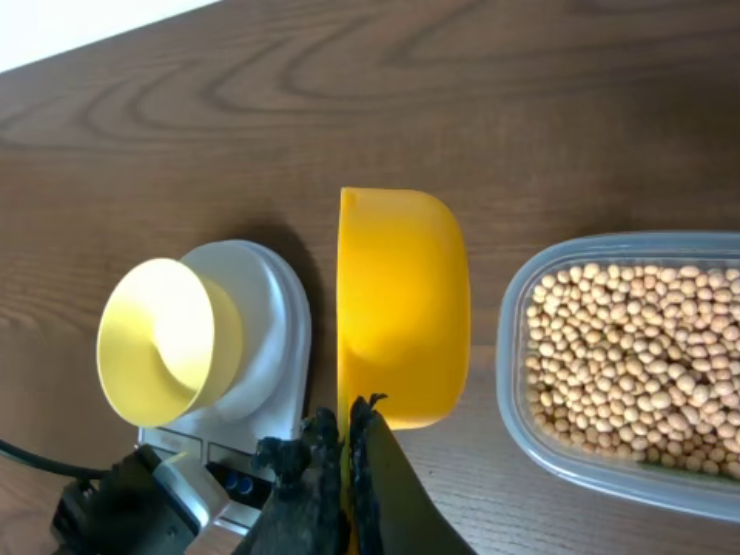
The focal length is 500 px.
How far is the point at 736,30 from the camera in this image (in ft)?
1.02

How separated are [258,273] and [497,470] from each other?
21.0 cm

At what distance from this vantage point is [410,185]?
0.38 metres

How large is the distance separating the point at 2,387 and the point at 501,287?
0.56 m

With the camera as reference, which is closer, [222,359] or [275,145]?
[222,359]

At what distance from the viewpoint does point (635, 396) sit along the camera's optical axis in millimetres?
248

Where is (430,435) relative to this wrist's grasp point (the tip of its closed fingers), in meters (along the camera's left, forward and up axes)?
(-0.048, 0.243, -0.071)

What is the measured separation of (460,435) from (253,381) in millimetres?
147

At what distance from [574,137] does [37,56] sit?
0.67 meters

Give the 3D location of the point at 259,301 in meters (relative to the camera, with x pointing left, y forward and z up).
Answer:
(0.081, 0.363, -0.017)

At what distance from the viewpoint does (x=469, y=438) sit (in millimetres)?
328

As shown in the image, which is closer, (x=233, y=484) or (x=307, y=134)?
(x=233, y=484)

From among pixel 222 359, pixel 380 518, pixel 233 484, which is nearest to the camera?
pixel 380 518

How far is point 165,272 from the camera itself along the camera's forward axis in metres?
0.36

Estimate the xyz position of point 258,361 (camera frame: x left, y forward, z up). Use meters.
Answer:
(0.081, 0.356, -0.060)

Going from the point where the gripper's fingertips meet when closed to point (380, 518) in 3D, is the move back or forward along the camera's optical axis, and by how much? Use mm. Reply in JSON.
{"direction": "back", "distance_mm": 34}

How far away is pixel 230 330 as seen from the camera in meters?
0.34

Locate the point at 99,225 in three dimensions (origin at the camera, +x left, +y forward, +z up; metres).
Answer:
(0.290, 0.513, 0.056)

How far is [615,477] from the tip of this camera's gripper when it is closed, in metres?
0.19

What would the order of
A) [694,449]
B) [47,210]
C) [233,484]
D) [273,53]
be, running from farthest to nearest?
[47,210]
[273,53]
[233,484]
[694,449]

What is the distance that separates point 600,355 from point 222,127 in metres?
0.37

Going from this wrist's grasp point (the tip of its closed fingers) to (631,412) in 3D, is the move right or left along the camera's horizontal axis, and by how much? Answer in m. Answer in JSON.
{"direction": "right", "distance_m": 0.131}

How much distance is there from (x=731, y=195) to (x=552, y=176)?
3.74 inches

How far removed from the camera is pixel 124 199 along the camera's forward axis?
0.51m

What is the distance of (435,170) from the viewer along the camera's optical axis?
36.9 centimetres

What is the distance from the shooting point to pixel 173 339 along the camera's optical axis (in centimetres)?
38.8

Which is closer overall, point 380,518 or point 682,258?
point 380,518
